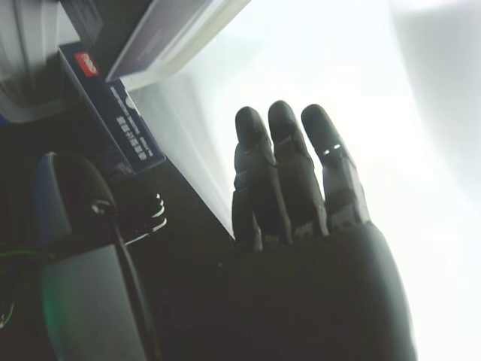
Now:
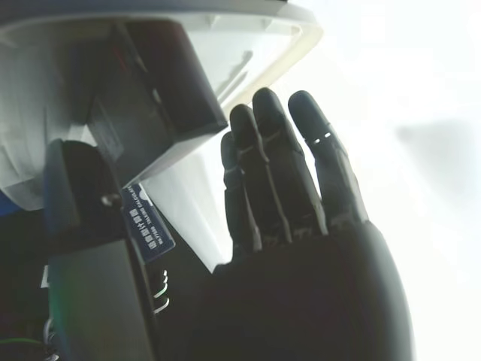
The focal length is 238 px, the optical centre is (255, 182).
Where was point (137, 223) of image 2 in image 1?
[125, 132]
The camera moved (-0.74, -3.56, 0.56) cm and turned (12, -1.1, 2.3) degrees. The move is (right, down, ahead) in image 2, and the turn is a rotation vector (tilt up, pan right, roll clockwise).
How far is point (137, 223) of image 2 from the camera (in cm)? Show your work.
In image 1: (125, 132)
Lens distortion: small
Corrected for the turn = (125, 132) rotated by (-12, 1.1, -2.3) degrees = (132, 188)
Disparity in y = 188 − 223 = -35 px
Pixels from centre = 188 − 182 = 6 px
Depth = (focal length × move down − pixels from centre × move ahead) ÷ disparity = (238 × (-3.56) − 6 × 0.56) ÷ (-35) = (-847.28 − 3.36) ÷ (-35) = -850.64 ÷ (-35) = 24.3 cm
